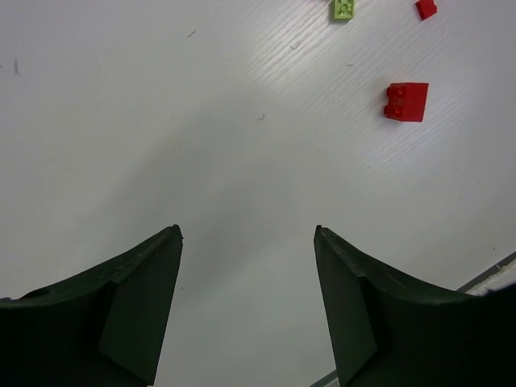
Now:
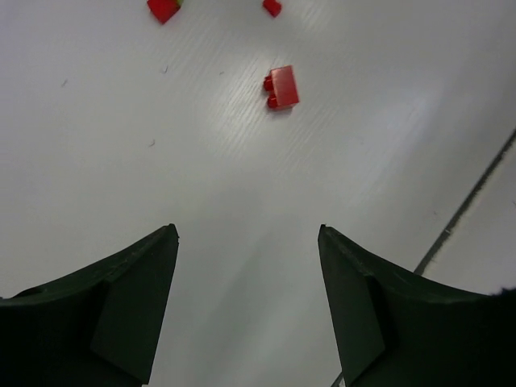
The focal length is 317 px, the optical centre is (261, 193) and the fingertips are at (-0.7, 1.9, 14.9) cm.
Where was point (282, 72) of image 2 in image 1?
[416, 88]
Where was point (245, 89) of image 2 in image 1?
[360, 81]
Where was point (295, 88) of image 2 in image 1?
[424, 108]
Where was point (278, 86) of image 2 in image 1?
[408, 100]
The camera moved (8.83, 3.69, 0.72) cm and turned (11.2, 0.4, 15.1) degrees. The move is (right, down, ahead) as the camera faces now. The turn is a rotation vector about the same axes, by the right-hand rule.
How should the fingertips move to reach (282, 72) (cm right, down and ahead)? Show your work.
Match in image 1: (416, 88)
Lens distortion: small
With the camera's turn undone = (416, 88) rotated by (-11.2, -0.4, -15.1) degrees = (382, 119)
Disparity in x = 382 - 282 = 100 px
Pixels from centre = 382 - 261 = 121 px
Depth = (focal length * move right - pixels from centre * move ahead) / disparity = (317 * 8.83 - 121 * 0.72) / 100 = (2799.11 - 87.12) / 100 = 2711.99 / 100 = 27.1 cm
Right of the camera = (x - centre x) * depth / focal length = (282 - 261) * 27.1 / 317 = 1.8 cm
Down from the camera = (y - centre y) * depth / focal length = (72 - 193) * 27.1 / 317 = -10.3 cm
From the fingertips = (right, down, depth) - fingertips = (1.8, -10.3, 27.1) - (-0.7, 1.9, 14.9) = (2.5, -12.2, 12.2) cm
Would the fingertips close on that exact spot? no
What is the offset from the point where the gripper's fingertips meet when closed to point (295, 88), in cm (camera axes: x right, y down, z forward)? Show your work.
Match in image 1: (424, 108)
Lens distortion: small
With the camera's turn undone = (424, 108) rotated by (-11.2, -0.4, -15.1) degrees = (396, 134)
Disparity in x = 396 - 295 = 101 px
Pixels from centre = 396 - 261 = 135 px
Depth = (focal length * move right - pixels from centre * move ahead) / disparity = (317 * 8.83 - 135 * 0.72) / 101 = (2799.11 - 97.2) / 101 = 2701.91 / 101 = 26.8 cm
Right of the camera = (x - centre x) * depth / focal length = (295 - 261) * 26.8 / 317 = 2.9 cm
Down from the camera = (y - centre y) * depth / focal length = (88 - 193) * 26.8 / 317 = -8.9 cm
From the fingertips = (right, down, depth) - fingertips = (2.9, -8.9, 26.8) - (-0.7, 1.9, 14.9) = (3.6, -10.8, 11.9) cm
Would the fingertips close on that exact spot? no
